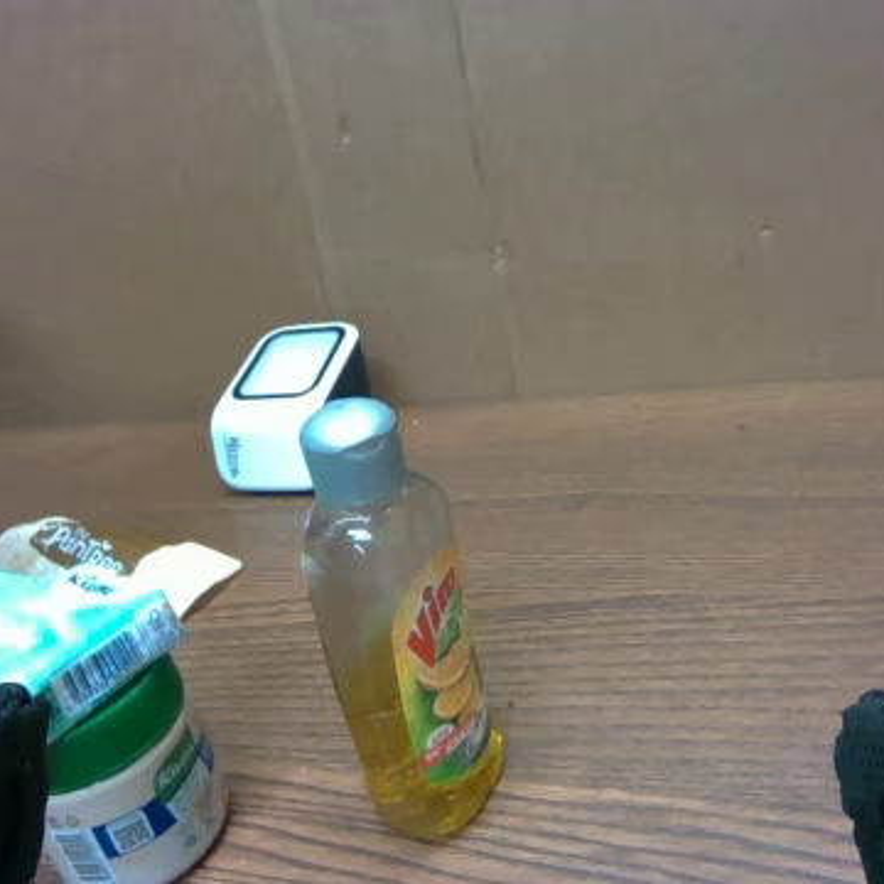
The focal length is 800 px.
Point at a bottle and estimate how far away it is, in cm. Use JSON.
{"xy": [384, 585], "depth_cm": 25.4}
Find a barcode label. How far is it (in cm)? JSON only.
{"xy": [79, 850], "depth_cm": 27.7}
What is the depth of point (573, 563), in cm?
43.6
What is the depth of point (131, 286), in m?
0.708
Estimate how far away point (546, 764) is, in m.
0.316
